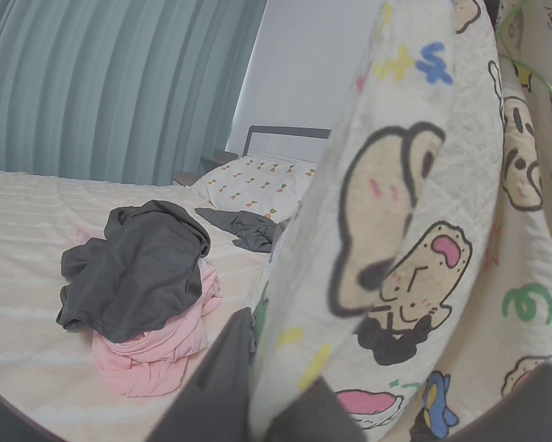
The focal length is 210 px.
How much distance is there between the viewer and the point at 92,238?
280 millimetres

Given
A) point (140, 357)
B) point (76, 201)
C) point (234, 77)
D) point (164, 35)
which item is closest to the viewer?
point (140, 357)

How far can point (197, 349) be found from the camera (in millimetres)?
233

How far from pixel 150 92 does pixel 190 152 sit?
0.517 metres

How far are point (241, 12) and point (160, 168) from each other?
1.352 metres

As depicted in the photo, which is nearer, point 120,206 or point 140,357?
point 140,357

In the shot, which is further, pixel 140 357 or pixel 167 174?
pixel 167 174

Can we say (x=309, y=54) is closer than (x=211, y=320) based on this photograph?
No

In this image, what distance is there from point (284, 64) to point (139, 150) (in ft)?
3.465

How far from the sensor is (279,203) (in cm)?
73.6

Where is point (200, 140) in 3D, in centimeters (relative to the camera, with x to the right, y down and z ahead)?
(-55.6, -59.5, 142.1)

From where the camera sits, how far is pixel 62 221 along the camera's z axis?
0.384 metres

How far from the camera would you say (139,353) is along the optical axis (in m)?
0.177

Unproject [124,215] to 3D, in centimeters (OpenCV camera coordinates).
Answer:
(-29.2, -0.6, 34.6)

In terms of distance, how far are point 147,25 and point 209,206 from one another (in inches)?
47.23

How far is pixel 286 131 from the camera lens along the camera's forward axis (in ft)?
3.361

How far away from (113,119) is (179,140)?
1.555 feet

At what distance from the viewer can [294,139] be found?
0.990m

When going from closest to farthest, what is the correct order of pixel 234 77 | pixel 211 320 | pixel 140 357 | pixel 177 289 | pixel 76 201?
pixel 140 357, pixel 177 289, pixel 211 320, pixel 76 201, pixel 234 77

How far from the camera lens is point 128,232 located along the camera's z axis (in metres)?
0.260

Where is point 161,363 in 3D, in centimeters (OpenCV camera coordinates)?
(-12.3, 16.2, 18.9)

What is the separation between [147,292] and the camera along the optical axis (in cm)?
22.5

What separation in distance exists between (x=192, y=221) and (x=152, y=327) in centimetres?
22.5
